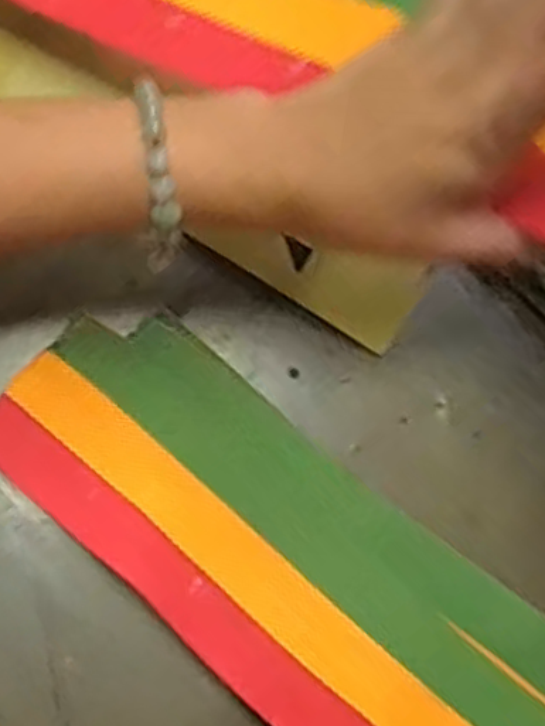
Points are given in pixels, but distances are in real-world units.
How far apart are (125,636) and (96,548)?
36 millimetres

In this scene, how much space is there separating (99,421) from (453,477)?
15.9 cm

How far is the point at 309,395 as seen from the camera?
15.75 inches

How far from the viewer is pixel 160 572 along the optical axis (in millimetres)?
363

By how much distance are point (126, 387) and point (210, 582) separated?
86 millimetres

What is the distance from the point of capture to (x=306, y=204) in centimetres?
30.0

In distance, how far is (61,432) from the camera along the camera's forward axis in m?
0.359

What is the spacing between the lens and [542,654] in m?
0.396

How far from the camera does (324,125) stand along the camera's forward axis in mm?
298

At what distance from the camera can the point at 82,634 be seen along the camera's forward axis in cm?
35.8

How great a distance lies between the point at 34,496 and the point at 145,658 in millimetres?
78

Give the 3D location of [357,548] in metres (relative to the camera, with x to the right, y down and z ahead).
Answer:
(0.034, 0.078, 0.396)

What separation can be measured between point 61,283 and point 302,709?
0.663 ft

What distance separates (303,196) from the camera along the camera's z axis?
299 millimetres

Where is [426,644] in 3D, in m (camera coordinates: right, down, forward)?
(0.061, 0.115, 0.389)

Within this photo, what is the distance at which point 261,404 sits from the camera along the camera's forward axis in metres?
0.388

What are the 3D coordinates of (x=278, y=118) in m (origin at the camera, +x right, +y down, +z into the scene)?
(0.001, -0.085, 0.301)

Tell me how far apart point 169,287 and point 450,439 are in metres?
0.142
